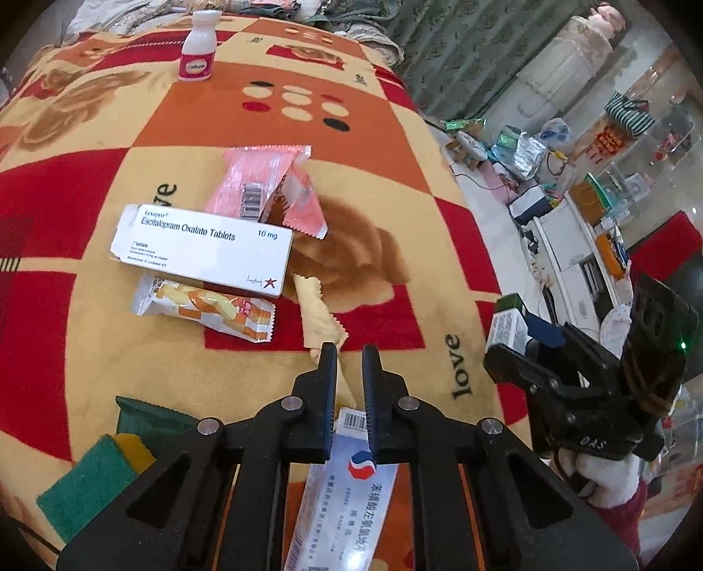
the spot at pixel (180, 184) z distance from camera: 6.9 inches
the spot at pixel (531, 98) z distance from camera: 54.0 inches
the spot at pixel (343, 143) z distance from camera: 11.0 inches
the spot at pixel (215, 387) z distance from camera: 5.2 inches
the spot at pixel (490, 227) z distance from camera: 54.3 inches
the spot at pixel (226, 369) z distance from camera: 5.5 inches
